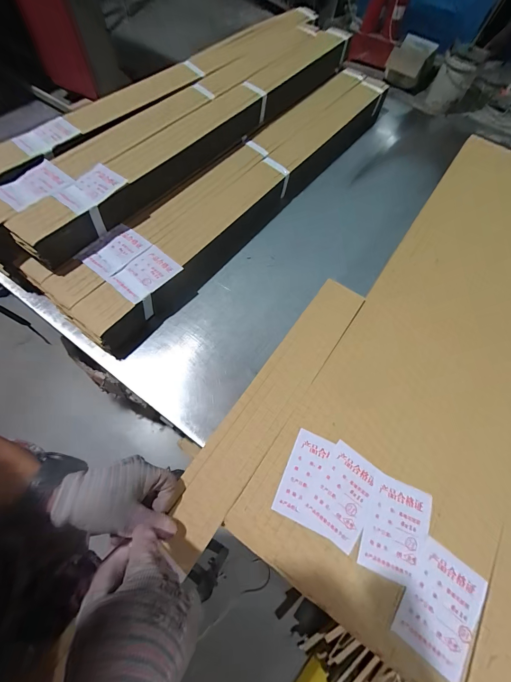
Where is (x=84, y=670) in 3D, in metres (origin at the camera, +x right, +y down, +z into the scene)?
(-0.107, 0.205, 0.181)

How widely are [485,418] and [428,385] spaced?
95 mm

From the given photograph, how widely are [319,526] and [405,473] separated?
13.8 cm

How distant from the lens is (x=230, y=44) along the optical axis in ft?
2.070

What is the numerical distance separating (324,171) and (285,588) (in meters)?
1.340

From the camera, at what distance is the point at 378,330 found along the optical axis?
47.6cm

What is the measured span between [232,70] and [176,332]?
710 mm

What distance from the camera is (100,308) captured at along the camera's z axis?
0.459 m

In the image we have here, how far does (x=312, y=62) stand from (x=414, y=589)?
1.224 m

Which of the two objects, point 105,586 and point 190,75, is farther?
point 190,75

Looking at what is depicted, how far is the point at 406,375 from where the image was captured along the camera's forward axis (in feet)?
1.504

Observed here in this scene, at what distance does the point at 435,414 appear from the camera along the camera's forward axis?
44.2cm

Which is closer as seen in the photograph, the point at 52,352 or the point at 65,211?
the point at 65,211

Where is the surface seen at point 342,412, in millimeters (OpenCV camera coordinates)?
(126, 103, 417)

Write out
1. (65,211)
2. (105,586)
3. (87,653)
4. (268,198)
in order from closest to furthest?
(87,653)
(105,586)
(65,211)
(268,198)

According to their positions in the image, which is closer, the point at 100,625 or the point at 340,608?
the point at 100,625

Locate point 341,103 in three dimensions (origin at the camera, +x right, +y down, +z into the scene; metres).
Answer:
(0.230, -0.633, 0.775)

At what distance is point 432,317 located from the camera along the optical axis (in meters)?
0.495

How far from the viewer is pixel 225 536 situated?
104.3 centimetres

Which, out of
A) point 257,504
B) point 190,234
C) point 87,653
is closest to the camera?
point 87,653

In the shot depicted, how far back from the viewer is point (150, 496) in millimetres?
333

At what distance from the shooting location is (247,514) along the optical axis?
35.2 centimetres

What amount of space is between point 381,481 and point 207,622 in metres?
1.018
